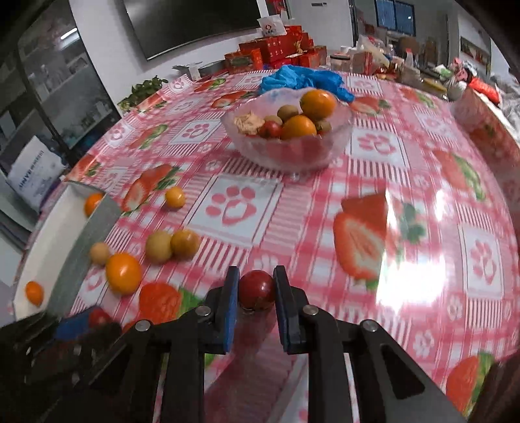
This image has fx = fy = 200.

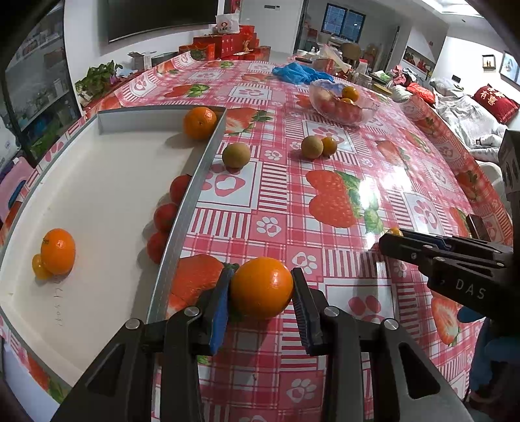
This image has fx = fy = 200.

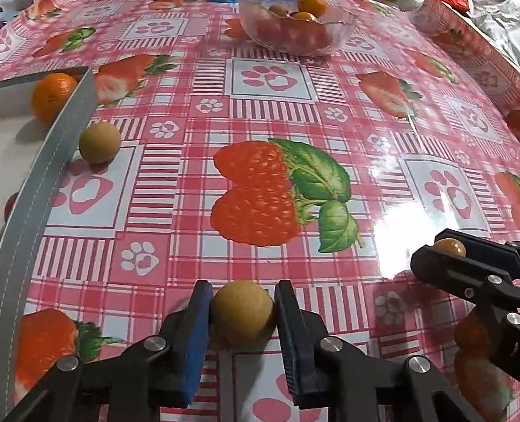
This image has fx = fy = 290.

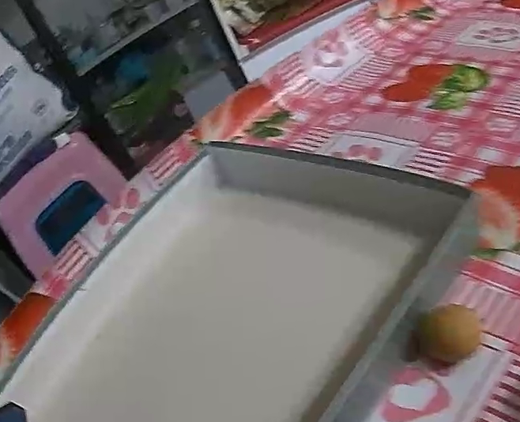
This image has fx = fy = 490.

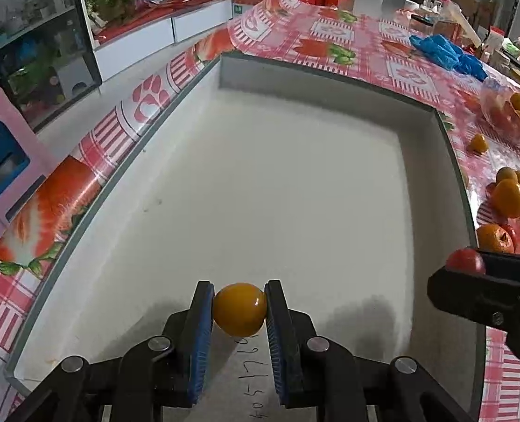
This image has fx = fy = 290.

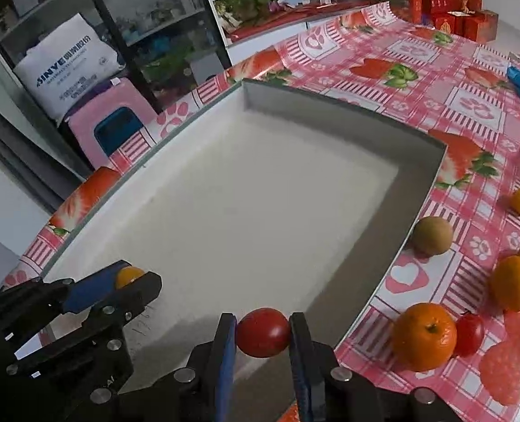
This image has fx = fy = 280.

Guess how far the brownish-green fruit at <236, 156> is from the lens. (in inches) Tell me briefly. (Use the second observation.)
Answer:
Roughly 7.2 in from the viewpoint.
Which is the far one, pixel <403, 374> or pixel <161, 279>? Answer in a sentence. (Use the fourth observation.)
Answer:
The farther one is pixel <161, 279>.
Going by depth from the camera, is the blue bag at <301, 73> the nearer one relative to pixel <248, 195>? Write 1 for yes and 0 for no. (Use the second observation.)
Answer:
0
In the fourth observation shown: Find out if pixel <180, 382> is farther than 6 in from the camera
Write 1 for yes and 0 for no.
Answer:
1
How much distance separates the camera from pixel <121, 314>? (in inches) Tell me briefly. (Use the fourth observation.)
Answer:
About 12.6 in.
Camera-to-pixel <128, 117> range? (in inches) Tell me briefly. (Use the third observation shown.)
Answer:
Roughly 7.6 in from the viewpoint.
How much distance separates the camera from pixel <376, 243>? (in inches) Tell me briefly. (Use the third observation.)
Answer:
6.2 in from the camera.
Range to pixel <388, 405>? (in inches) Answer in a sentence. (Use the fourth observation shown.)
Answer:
It's 7.6 in away.
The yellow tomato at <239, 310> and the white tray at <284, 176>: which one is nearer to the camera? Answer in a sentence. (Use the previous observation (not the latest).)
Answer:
It looks like the yellow tomato is nearer.
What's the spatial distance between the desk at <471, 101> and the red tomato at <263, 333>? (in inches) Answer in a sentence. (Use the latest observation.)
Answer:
My estimate is 14.0 in.
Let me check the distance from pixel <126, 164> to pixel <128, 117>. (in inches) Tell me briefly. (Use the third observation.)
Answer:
Best guess: 1.9 in.
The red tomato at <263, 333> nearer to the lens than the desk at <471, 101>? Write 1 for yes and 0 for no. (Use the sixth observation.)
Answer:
1
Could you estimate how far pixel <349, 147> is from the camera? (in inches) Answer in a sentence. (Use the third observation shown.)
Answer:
I'd estimate 7.9 in.
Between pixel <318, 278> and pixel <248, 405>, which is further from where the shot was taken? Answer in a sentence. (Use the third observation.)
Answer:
That's pixel <318, 278>.
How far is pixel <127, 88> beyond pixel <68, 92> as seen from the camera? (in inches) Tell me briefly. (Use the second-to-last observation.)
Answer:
Close to 7.2 in.
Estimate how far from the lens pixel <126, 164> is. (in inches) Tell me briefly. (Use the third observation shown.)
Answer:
Somewhere near 6.6 in.
